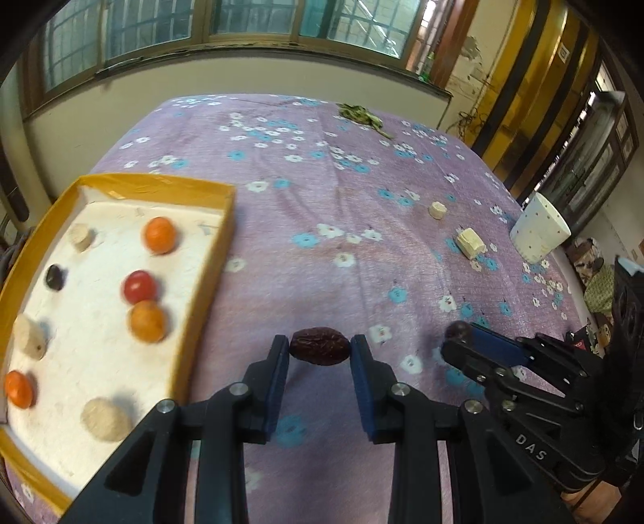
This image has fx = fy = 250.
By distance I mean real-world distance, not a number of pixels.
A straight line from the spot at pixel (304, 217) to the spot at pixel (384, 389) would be 21.0cm long.
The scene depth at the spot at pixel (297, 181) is 29.4cm.
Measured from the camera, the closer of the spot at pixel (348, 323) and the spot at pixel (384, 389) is the spot at pixel (384, 389).
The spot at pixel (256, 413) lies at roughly 7.0cm from the camera.
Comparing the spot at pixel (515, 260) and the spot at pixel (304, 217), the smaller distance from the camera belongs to the spot at pixel (304, 217).
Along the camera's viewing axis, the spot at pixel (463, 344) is 13.5cm out.
